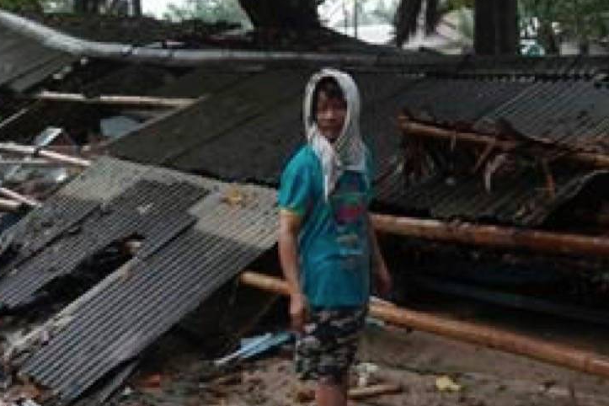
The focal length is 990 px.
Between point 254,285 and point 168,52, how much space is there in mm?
5328

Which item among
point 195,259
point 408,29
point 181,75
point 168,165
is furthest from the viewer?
point 408,29

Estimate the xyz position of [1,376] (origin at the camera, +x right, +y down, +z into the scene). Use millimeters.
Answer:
(-1678, 963, 5510)

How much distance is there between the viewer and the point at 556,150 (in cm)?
477

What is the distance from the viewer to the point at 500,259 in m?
5.54

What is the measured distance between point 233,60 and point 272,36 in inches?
69.5

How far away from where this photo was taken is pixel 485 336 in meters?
4.05

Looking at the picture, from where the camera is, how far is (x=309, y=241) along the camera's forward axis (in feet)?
12.6

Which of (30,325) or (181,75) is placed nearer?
(30,325)

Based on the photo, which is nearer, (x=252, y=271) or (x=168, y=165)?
(x=252, y=271)

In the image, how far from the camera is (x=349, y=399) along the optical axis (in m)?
4.66

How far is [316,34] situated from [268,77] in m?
3.36

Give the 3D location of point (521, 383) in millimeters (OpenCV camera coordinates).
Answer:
(1024, 851, 4650)

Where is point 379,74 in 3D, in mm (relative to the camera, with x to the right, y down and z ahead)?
(570, -976, 7501)

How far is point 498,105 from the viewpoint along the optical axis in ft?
19.7

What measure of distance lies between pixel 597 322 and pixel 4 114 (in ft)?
24.0

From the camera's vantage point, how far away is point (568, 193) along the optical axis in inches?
181

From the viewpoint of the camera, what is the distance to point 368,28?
49.3 meters

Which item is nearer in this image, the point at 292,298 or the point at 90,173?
the point at 292,298

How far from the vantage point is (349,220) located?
3.85 metres

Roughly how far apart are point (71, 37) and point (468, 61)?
19.0 ft

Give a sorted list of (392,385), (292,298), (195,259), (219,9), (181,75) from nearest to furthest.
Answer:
(292,298), (392,385), (195,259), (181,75), (219,9)

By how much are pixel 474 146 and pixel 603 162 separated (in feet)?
2.30
